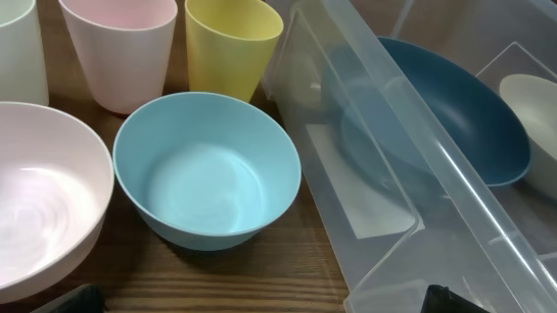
In this image, the depth of the light blue bowl @ column 207, row 161 is roughly 0.27 meters.
The arm's lateral step to align the jaws with the light blue bowl @ column 207, row 161 is 0.04 meters to the left.
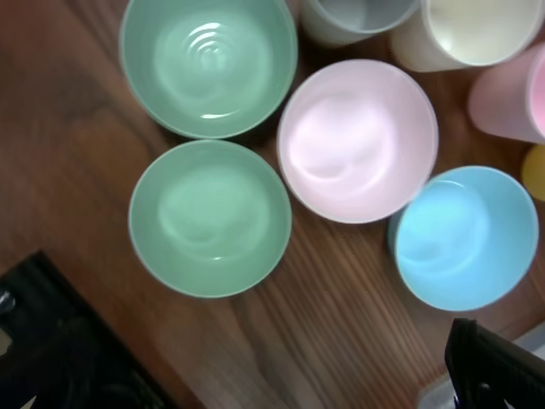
In this image, the depth of the light blue bowl @ column 462, row 232 is roughly 0.34 meters.
The arm's lateral step to align the jaws with the light blue bowl @ column 462, row 232 is 0.18 meters to the right.
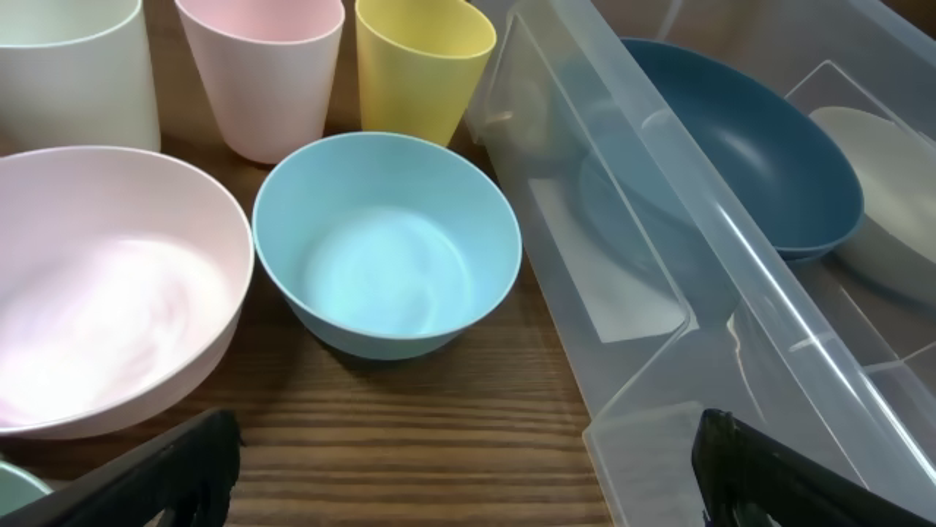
In this image, the depth of the light blue bowl @ column 388, row 232 is roughly 0.27 meters.
The arm's lateral step to align the jaws with the light blue bowl @ column 388, row 232 is 0.04 meters to the left.
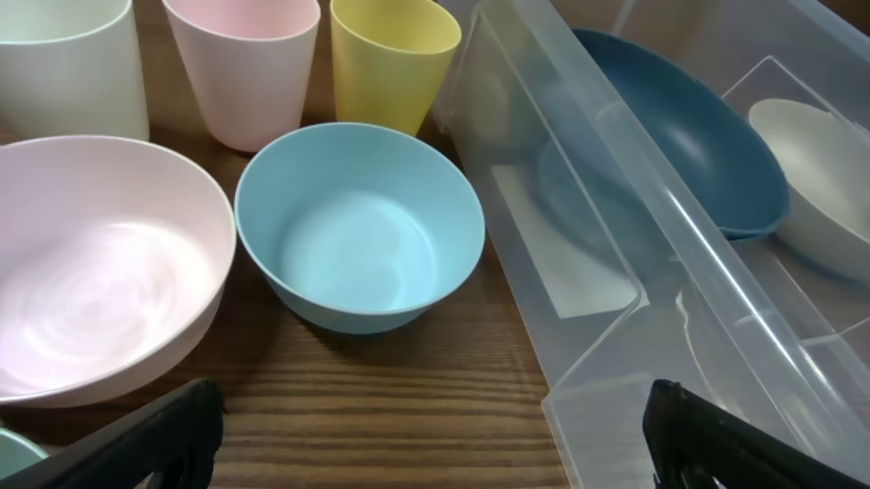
In this image, the depth of the light blue bowl @ column 360, row 215 is roughly 0.27 meters.
The arm's lateral step to align the jaws with the light blue bowl @ column 360, row 215 is 0.04 meters to the left.
